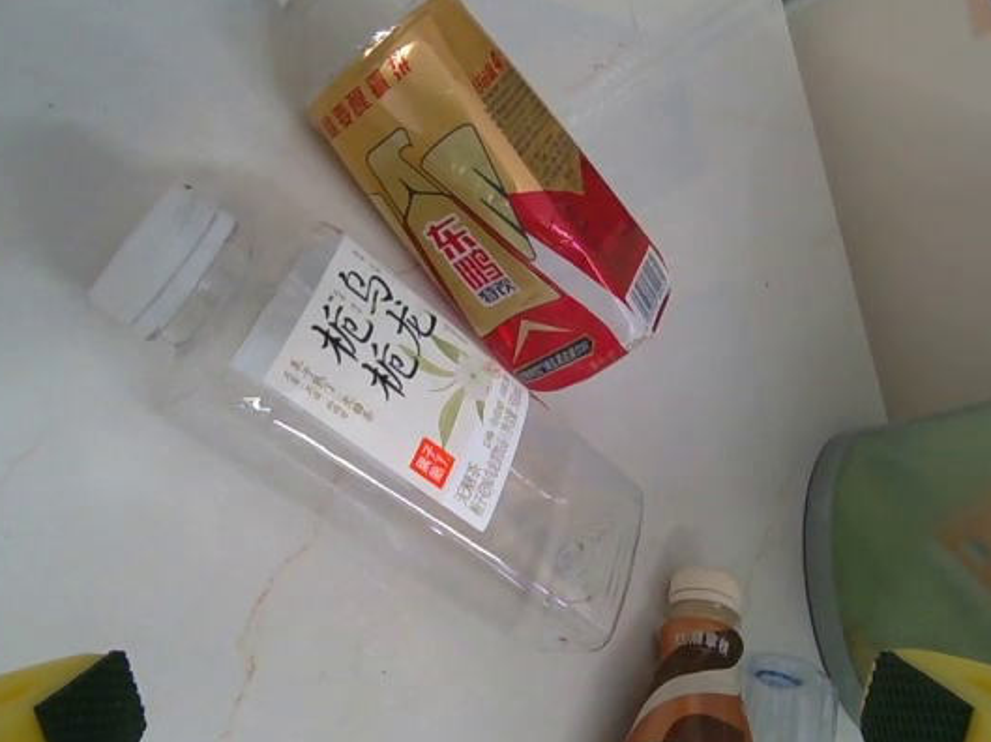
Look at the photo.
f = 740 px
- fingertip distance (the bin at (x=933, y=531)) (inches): 16.7
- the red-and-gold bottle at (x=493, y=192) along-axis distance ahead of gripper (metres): 0.182
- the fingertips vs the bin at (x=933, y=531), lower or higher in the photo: lower
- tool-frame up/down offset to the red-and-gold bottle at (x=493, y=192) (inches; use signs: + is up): 1.3
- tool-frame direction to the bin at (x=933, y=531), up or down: down
